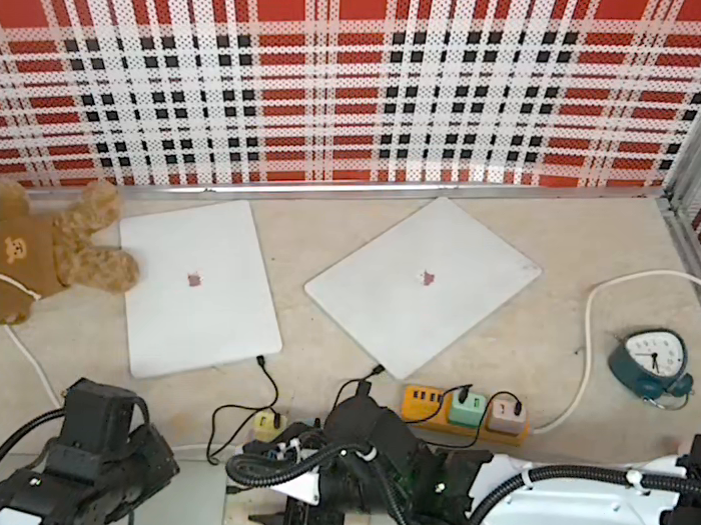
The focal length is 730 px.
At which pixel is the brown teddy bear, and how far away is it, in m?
(14, 255), 1.047 m
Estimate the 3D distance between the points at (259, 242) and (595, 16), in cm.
58.7
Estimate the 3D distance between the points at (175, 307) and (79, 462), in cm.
43.9
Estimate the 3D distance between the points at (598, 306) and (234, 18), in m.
0.67
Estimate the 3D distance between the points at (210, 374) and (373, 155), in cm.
48.7
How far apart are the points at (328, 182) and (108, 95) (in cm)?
39.3
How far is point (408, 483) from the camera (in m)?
0.66
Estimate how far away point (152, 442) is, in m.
0.78
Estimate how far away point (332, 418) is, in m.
0.68
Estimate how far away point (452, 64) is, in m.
1.10
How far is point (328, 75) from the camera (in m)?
1.12
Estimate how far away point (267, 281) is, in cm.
110.6
